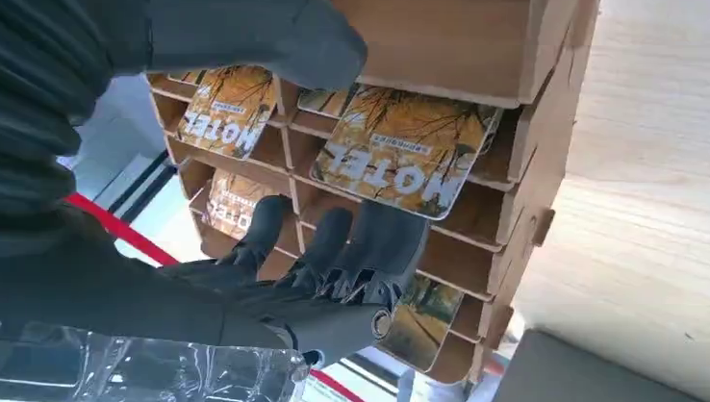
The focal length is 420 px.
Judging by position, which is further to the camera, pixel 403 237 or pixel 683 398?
pixel 683 398

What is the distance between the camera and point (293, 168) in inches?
7.59

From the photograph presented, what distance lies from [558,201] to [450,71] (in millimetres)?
166

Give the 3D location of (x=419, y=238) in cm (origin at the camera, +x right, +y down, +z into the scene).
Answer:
(2.3, 1.4, 15.0)

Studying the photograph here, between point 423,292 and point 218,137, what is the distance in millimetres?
118

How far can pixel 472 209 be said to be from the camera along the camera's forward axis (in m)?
0.156

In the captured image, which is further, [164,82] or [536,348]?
[536,348]

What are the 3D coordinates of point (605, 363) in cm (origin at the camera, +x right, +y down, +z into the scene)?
(24.5, 15.9, 39.9)

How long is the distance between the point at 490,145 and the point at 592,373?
0.363 m

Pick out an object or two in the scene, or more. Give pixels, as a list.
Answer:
- rack [545, 95]

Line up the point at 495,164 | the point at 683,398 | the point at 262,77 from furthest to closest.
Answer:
1. the point at 683,398
2. the point at 262,77
3. the point at 495,164

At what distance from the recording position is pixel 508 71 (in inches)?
4.94

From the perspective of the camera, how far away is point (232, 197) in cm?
25.1

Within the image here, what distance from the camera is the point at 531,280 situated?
364mm

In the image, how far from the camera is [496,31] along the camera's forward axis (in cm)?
14.1

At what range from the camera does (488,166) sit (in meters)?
0.137

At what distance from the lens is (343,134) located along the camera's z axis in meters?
0.151

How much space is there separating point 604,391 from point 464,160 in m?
0.371
